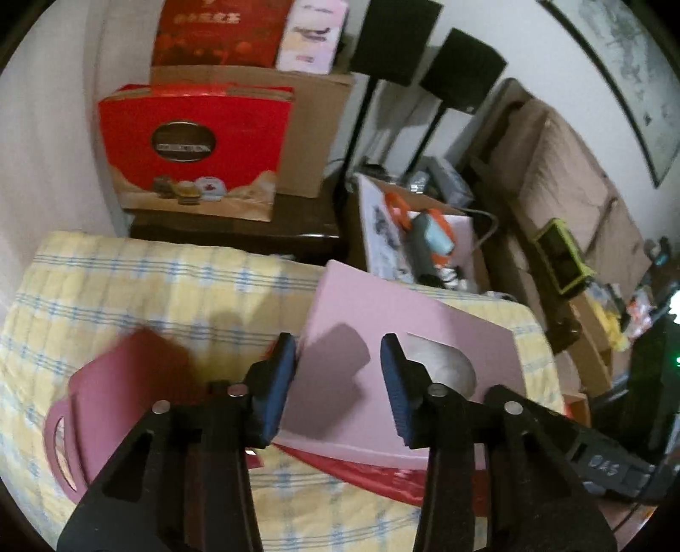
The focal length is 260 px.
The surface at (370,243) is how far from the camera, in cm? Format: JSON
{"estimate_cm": 44.9}
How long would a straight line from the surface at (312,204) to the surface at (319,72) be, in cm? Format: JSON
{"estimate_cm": 27.9}
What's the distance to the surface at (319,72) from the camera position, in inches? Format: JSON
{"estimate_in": 14.4}
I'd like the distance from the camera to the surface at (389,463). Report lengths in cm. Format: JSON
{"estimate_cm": 10.5}
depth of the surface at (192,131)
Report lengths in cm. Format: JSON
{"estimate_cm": 30.1}
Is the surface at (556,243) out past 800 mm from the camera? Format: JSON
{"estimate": false}
